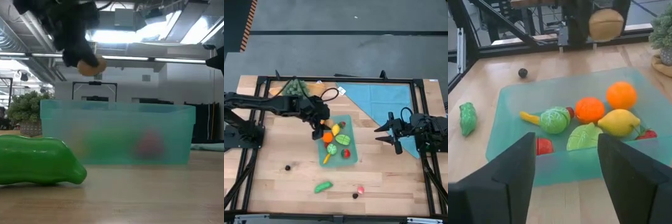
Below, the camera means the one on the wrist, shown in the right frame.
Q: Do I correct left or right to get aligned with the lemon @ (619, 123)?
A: Right
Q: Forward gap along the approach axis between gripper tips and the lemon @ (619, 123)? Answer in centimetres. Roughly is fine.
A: 19 centimetres
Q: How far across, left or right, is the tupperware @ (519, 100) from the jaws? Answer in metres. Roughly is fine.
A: 0.07 metres left
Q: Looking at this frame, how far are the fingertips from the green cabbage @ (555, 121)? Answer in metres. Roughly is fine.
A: 0.23 metres
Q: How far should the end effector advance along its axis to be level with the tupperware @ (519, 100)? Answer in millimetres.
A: 281 millimetres
